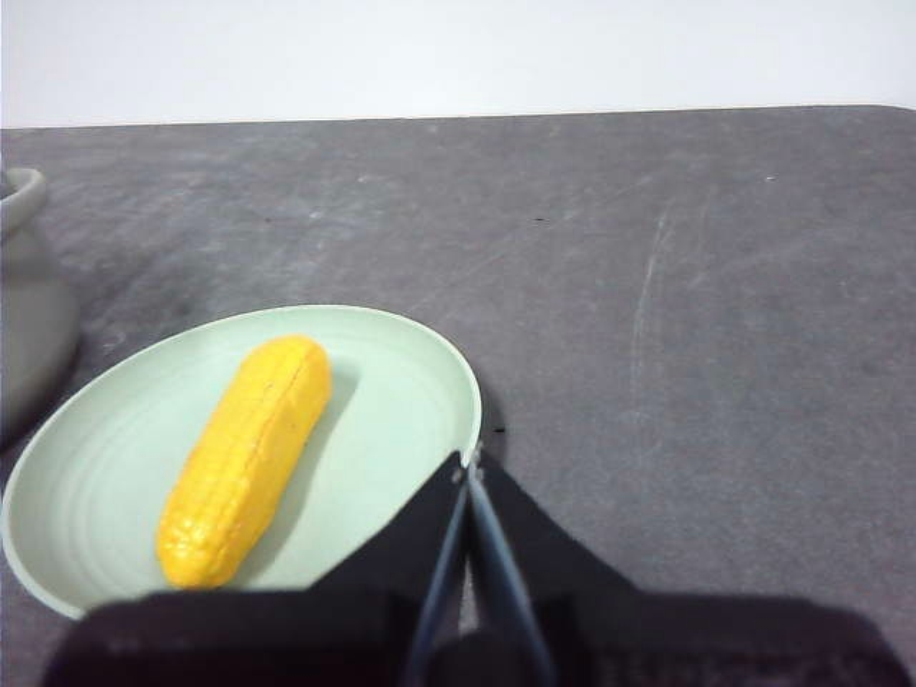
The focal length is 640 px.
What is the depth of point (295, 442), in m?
0.286
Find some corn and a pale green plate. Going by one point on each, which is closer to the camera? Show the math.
Corn: at (221, 507), depth ≈ 23.4 cm
Pale green plate: at (93, 478), depth ≈ 29.3 cm
Compare the depths: 23.4 < 29.3
Closer to the camera: corn
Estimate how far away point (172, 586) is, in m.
0.227
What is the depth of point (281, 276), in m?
0.456
